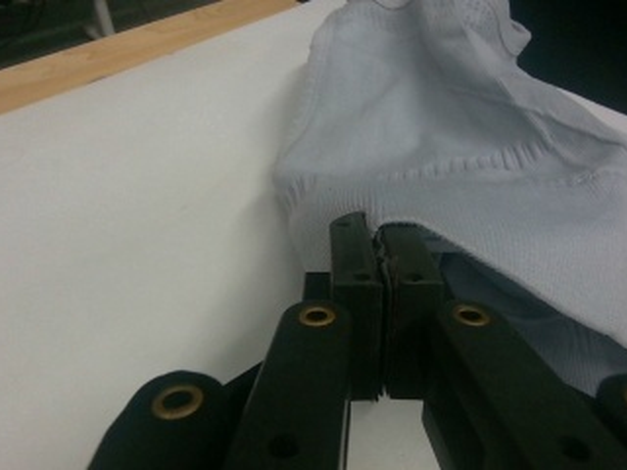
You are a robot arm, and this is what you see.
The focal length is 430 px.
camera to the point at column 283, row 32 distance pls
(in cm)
38.3 cm.
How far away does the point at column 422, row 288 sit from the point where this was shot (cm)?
7.9 cm.
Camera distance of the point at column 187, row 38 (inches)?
16.0 in.
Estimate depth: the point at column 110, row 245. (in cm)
21.5 cm.
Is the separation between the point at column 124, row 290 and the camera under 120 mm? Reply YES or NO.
NO.
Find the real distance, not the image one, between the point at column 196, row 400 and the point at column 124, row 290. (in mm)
156 mm.
